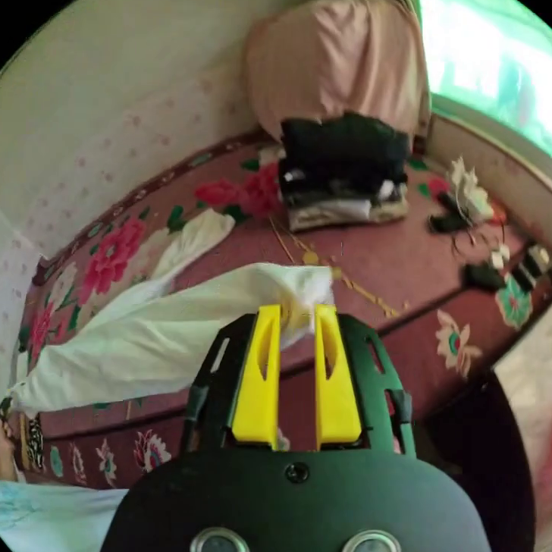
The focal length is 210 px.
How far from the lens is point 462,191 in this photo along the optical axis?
584 millimetres

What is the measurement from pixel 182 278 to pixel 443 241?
96.7 centimetres

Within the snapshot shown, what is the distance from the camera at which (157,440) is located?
42.8 cm

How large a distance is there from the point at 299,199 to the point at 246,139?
4.311 ft

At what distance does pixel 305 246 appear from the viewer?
0.720m

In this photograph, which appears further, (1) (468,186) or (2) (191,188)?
(2) (191,188)

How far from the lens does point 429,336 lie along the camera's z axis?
1.448 feet

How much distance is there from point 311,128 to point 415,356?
68.1 cm

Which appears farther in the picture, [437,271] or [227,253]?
[227,253]

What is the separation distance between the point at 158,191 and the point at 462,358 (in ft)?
6.391

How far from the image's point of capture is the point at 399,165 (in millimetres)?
548

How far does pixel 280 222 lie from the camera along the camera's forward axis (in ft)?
2.735

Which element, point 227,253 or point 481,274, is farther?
point 227,253

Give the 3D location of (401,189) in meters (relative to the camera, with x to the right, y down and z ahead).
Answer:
(0.419, -0.310, 0.624)

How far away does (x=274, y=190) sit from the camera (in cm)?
98.2

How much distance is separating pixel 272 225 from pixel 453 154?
1052 millimetres

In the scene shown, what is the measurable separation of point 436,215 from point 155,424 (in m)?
1.152

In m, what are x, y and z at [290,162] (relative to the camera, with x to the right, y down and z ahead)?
(0.040, -0.357, 0.624)

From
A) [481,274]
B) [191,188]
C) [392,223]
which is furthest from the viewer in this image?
[191,188]

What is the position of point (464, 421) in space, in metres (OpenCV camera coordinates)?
(0.485, 0.355, 0.316)

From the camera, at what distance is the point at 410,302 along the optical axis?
50.6 centimetres

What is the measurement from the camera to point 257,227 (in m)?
0.849

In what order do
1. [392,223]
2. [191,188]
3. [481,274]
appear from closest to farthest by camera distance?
1. [481,274]
2. [392,223]
3. [191,188]
